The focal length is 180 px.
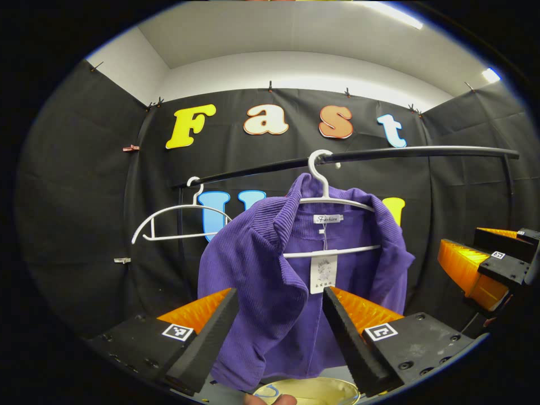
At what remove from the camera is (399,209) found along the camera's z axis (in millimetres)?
730

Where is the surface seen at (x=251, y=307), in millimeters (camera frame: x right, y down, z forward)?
(-32, 183, 231)

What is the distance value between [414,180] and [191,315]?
3.502ft

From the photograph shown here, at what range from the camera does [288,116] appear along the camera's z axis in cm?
88.4

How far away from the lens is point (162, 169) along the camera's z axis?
86.1 centimetres

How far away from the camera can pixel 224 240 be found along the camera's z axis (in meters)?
0.252

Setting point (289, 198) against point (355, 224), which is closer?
point (289, 198)

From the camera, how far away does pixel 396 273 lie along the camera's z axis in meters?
0.222

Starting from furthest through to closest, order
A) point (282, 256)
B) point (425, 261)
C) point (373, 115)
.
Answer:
point (373, 115), point (425, 261), point (282, 256)

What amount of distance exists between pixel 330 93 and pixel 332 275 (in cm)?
114.1

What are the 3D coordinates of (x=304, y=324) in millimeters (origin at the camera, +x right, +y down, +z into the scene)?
(65, 278, 279)

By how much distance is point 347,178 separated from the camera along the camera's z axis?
30.58 inches

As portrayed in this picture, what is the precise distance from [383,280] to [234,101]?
115.5 centimetres

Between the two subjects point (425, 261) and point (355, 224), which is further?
point (425, 261)

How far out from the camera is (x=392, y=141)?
776 mm

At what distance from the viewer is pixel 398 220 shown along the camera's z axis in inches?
28.64

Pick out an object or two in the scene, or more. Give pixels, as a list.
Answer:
- pale ceiling (282, 34)
- purple jacket (282, 282)

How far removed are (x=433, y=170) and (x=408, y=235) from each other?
470 mm
